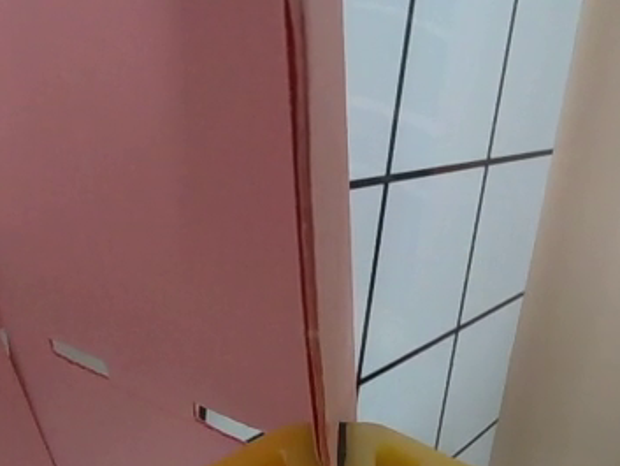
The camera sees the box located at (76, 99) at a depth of 13.6cm.
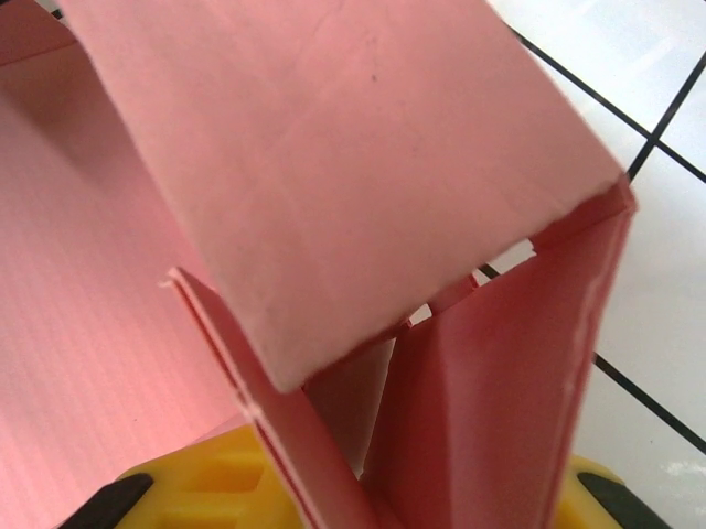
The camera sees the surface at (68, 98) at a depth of 14.6cm.
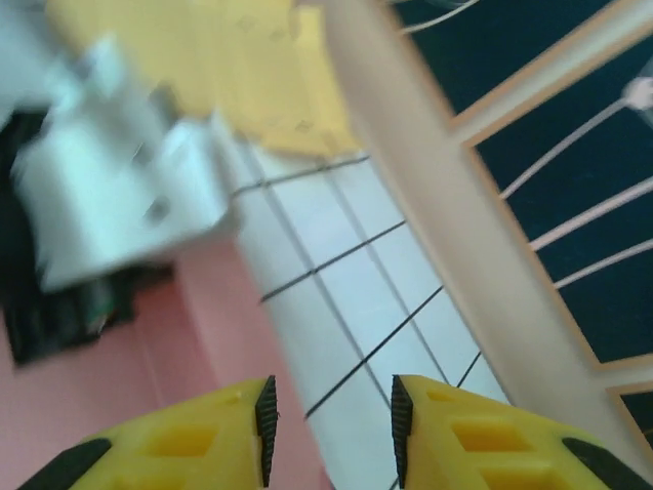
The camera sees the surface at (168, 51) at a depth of 38.9cm.
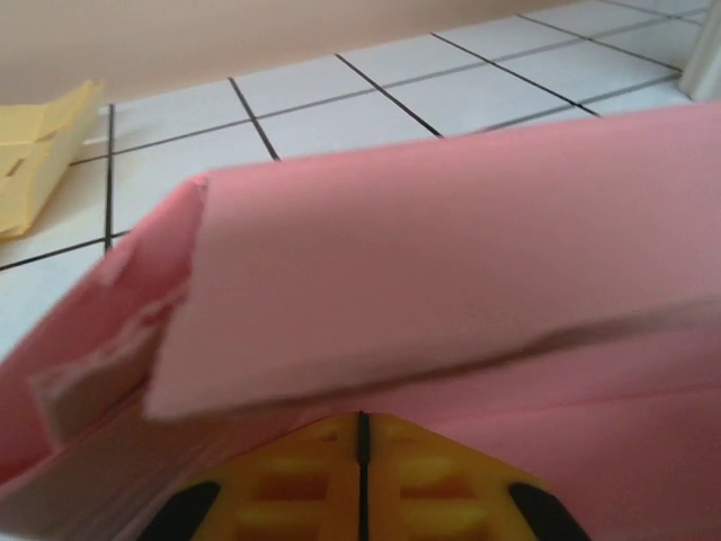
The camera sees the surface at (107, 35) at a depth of 36.9cm.
